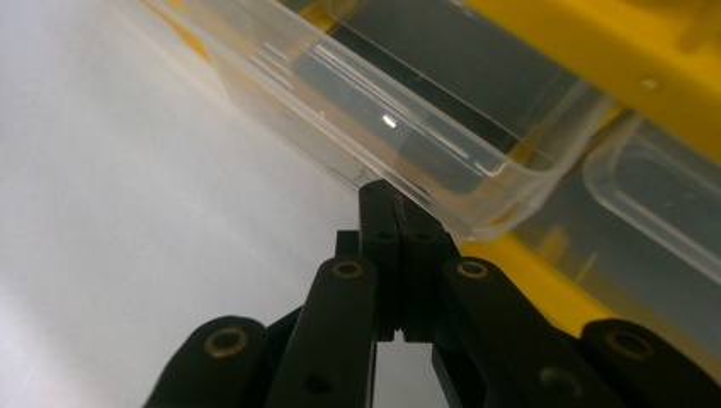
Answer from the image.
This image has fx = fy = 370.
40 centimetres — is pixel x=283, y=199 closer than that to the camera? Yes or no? Yes.
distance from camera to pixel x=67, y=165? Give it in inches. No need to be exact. ~7 inches.
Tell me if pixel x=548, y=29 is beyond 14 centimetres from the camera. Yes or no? No.
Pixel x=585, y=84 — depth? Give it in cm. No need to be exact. ~7 centimetres.
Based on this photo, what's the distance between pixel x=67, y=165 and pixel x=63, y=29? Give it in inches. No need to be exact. ~3 inches.
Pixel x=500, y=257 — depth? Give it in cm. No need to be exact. ~14 centimetres.
